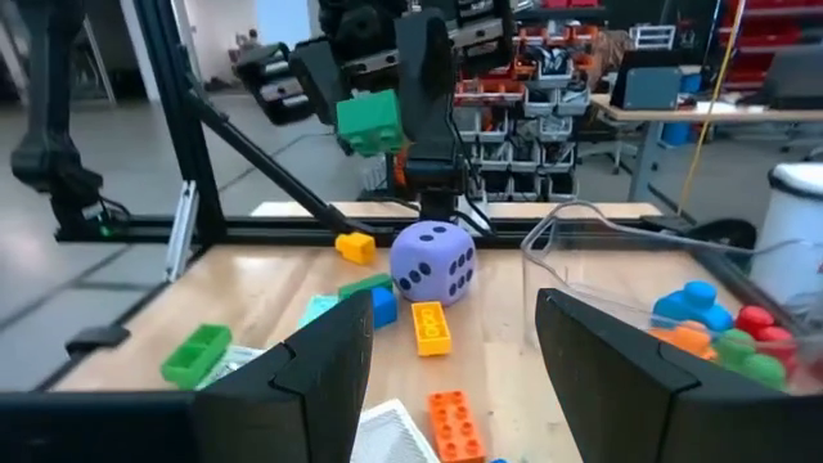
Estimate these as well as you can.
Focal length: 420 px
- width of the purple die: 10.6cm.
- the green brick at (369, 127) physical width: 3.5cm.
- farther item, the blue brick at (383, 300) vs the orange brick at (458, 445): The blue brick.
